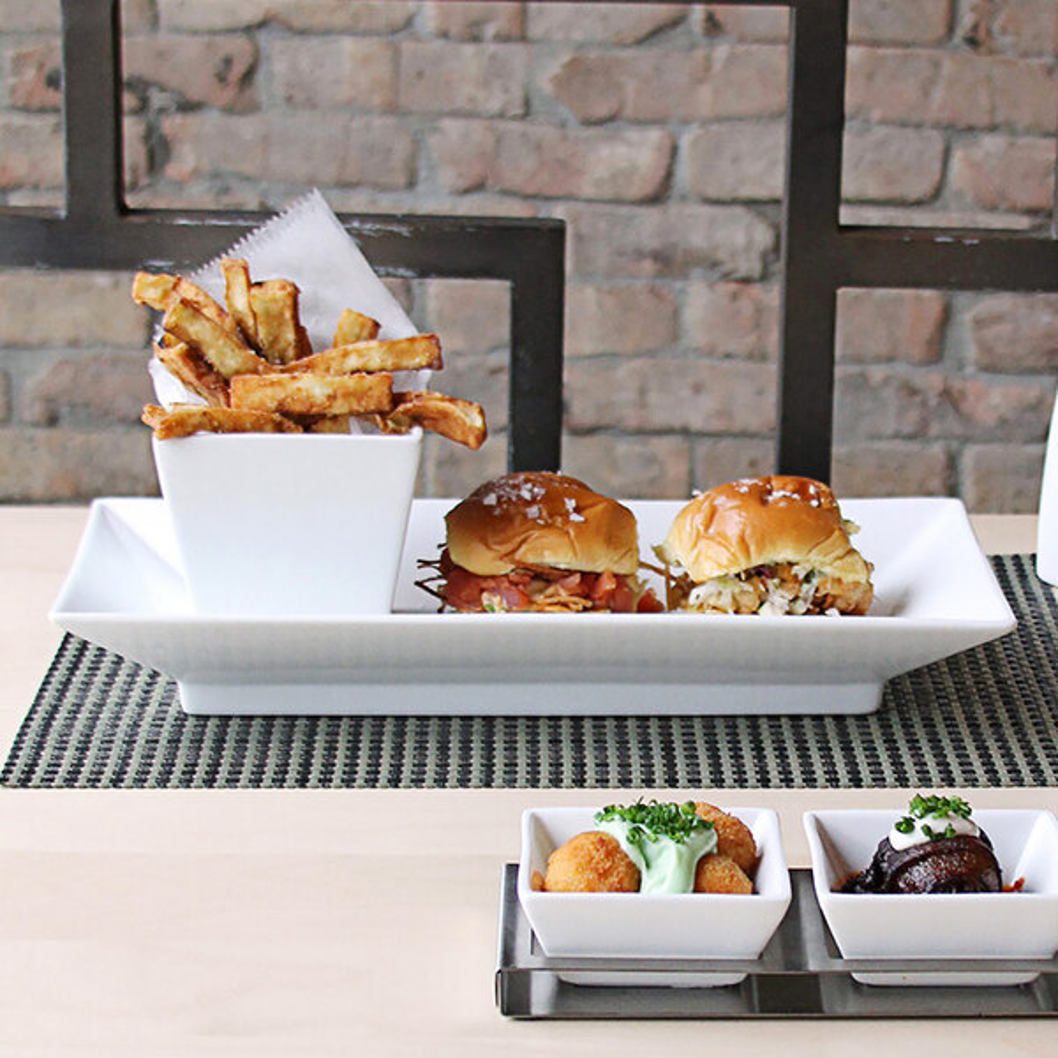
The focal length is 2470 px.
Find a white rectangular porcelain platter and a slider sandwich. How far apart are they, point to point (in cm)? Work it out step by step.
White rectangular porcelain platter: at (538, 646), depth ≈ 88.9 cm
Slider sandwich: at (540, 551), depth ≈ 92.3 cm
Gap in the image plane ≈ 3.4 cm
Depth gap = 92.3 - 88.9 = 3.4 cm
Straight-line distance = sqrt(gap in the image plane^2 + depth gap^2) = sqrt(3.4^2 + 3.4^2) = 4.8 cm
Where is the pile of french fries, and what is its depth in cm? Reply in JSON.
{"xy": [288, 369], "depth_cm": 90.1}
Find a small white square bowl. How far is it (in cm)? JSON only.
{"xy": [653, 912], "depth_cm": 70.4}
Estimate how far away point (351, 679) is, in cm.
90.5
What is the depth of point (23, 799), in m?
0.836
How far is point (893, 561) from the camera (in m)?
1.017
